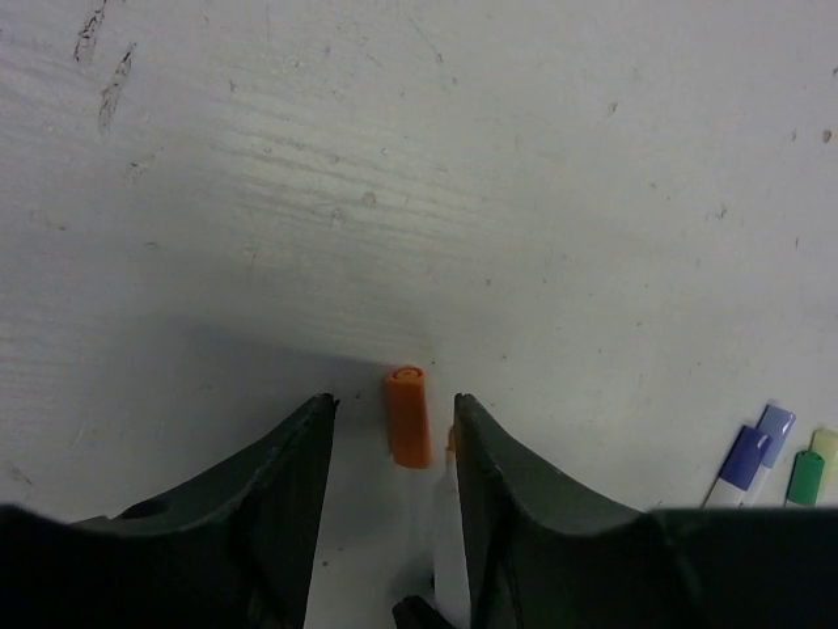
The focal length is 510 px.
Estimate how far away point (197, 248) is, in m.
0.13
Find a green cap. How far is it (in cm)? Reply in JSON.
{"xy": [807, 471], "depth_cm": 28.5}
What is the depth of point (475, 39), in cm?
14.3
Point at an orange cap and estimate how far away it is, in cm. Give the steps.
Location: (409, 433)
Opposite edges: (405, 367), (410, 466)
Size in pixels = √((410 − 405)² + (466 − 367)²) = 99 px
True size ≈ 3.2 cm
Depth = focal length × true size / size in pixels = 510 × 3.2 / 99 = 16.5 cm
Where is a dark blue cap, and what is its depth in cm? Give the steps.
Location: (752, 442)
Opposite edges: (732, 483), (758, 430)
Size in pixels = √((758 − 732)² + (483 − 430)²) = 59 px
True size ≈ 2.9 cm
Depth = focal length × true size / size in pixels = 510 × 2.9 / 59 = 25.1 cm
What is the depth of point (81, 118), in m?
0.11
